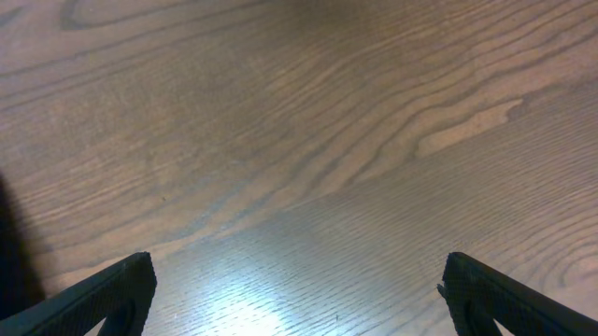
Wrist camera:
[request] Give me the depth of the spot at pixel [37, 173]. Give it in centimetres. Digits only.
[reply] 30.3
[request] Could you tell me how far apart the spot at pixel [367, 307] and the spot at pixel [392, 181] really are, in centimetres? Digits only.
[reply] 13.1
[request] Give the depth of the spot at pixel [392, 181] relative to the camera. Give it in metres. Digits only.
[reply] 0.307
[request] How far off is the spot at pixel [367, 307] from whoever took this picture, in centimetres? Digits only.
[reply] 30.7
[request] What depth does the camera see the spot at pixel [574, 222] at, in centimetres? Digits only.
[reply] 30.8
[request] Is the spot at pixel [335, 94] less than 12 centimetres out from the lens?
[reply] No
